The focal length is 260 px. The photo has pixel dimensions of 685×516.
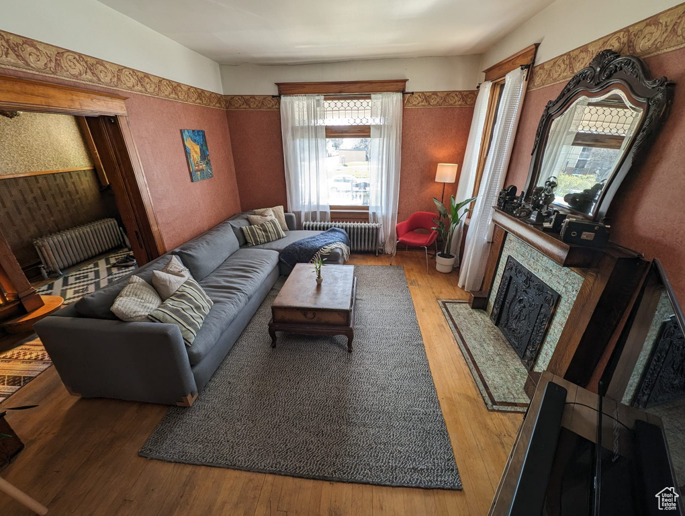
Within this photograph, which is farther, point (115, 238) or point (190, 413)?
point (115, 238)

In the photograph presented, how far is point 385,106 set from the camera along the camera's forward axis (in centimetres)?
368

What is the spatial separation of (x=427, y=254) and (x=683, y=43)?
304cm

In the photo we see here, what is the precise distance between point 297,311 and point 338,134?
286 centimetres

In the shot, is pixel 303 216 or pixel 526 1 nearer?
pixel 526 1

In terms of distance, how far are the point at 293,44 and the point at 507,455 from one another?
4096 mm

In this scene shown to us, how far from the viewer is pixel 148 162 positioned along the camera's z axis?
263 cm

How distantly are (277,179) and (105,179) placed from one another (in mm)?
3086

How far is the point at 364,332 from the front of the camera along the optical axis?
101 inches

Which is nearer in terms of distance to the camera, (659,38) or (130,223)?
(659,38)

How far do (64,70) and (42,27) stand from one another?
9.1 inches

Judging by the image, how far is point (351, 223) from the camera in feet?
13.9

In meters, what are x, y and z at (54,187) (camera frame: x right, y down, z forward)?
(-4.20, -1.04, 3.87)

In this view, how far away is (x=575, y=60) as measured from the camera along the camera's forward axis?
1885mm

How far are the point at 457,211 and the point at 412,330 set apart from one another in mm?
1864

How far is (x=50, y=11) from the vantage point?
5.81ft

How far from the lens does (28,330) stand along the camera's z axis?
2.57 m

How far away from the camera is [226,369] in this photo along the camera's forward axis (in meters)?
2.17

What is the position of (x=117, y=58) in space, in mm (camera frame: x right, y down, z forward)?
(-1934, -1715, 2271)

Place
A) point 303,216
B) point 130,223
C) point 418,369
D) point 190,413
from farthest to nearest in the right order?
1. point 303,216
2. point 130,223
3. point 418,369
4. point 190,413

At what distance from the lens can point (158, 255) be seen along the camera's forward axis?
9.05ft

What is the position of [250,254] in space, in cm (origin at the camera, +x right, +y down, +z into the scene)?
(-115, -4, 332)

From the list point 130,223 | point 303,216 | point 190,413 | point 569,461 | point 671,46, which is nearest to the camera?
point 569,461
